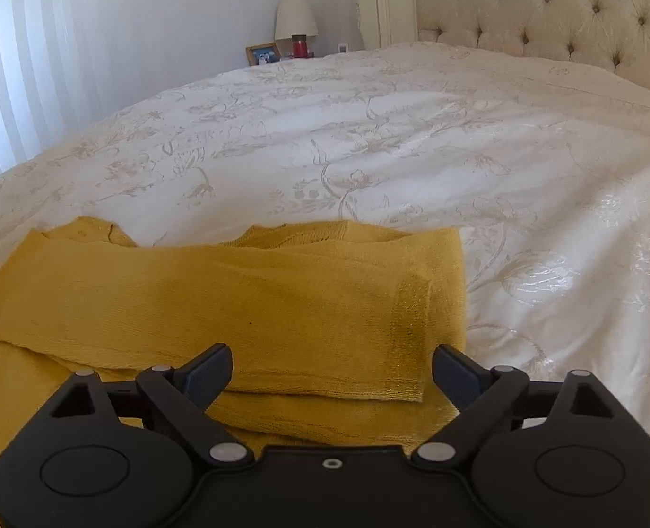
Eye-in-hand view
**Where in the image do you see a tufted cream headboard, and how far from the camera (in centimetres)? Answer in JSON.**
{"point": [567, 14], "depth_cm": 68.7}

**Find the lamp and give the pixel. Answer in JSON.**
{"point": [296, 17]}

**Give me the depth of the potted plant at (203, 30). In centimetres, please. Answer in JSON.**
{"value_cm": null}

